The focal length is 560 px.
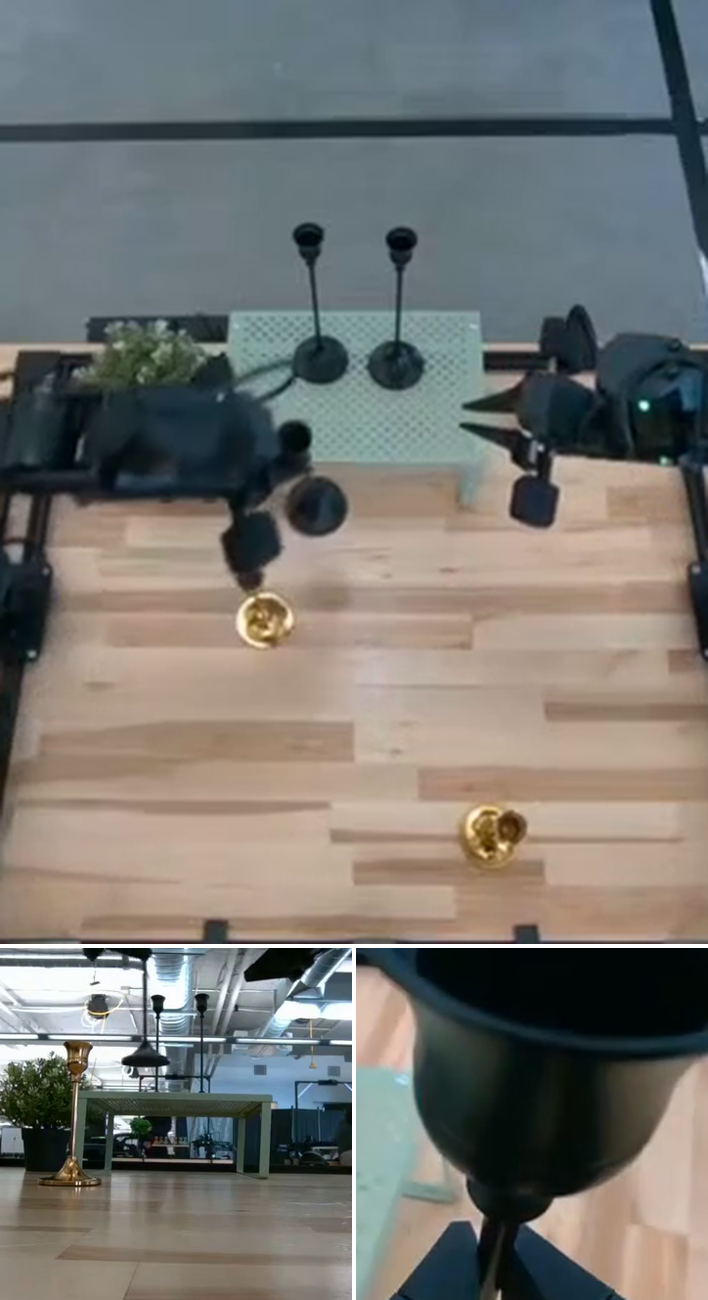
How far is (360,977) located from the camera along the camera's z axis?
66.3cm

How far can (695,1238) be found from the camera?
459 mm

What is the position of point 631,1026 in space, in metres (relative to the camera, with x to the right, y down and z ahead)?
(0.015, -0.015, 0.093)

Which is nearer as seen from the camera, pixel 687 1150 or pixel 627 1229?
pixel 627 1229

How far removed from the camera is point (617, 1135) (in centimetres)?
7.2

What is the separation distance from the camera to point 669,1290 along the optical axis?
1.415 ft

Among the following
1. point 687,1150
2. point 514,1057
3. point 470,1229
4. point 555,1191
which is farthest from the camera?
point 687,1150

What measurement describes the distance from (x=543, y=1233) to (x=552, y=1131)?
40.2 cm

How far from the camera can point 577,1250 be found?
0.450 m

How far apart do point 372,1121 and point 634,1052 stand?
321 millimetres

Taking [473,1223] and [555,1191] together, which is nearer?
[555,1191]

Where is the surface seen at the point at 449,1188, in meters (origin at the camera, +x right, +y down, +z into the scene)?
(-0.072, 0.057, 0.482)

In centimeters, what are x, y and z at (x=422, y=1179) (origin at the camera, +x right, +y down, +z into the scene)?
(-9.9, 5.0, 49.1)

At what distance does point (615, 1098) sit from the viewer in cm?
6.4

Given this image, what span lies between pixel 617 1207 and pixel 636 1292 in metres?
0.074

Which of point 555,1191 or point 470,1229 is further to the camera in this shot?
point 470,1229

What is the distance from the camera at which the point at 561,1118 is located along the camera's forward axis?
6.6cm

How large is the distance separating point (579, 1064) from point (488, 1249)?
1.83 inches

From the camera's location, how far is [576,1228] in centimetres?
46.3

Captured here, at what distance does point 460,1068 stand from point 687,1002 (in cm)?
3.8

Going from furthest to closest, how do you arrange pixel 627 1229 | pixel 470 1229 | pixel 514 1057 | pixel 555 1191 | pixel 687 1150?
pixel 687 1150, pixel 627 1229, pixel 470 1229, pixel 555 1191, pixel 514 1057

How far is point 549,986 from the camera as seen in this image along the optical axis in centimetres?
9.6
